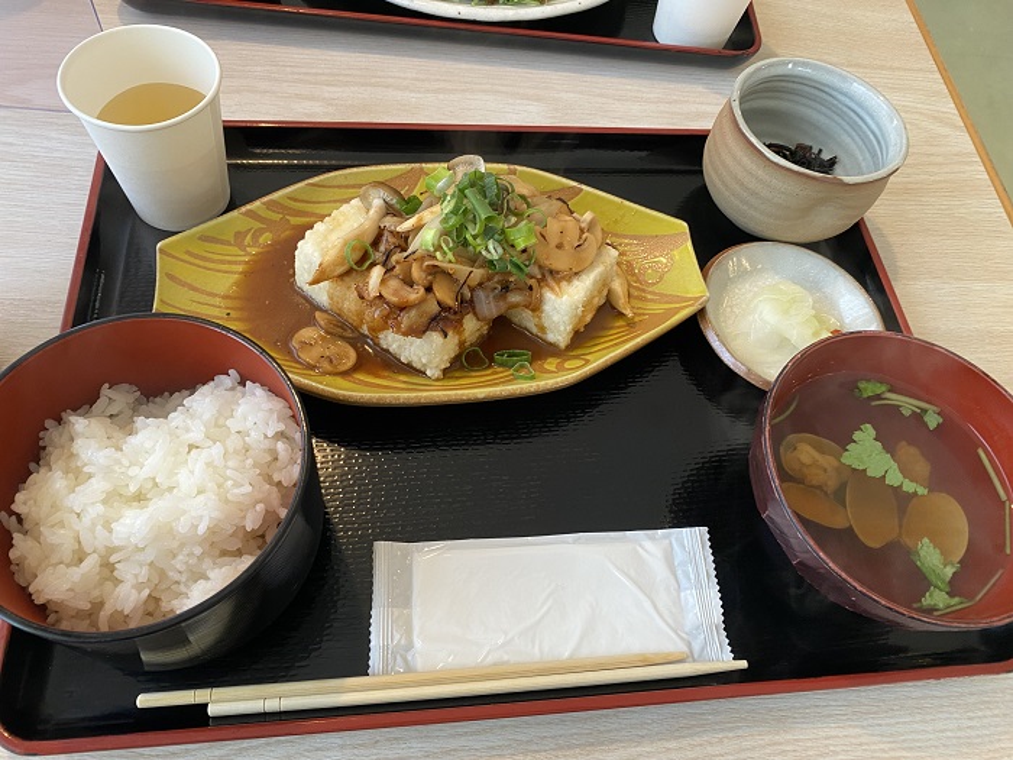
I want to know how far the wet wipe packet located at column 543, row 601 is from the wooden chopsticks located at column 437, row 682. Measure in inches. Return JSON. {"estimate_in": 1.9}
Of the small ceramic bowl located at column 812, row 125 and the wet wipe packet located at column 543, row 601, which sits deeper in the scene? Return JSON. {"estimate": "small ceramic bowl"}
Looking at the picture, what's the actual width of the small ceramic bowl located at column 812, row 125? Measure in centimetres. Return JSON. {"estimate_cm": 9.2}
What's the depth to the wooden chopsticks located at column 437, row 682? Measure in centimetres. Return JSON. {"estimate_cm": 33.1}
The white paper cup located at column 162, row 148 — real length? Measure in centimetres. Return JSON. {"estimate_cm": 8.7}
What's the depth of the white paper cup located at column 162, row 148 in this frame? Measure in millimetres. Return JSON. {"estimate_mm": 392}
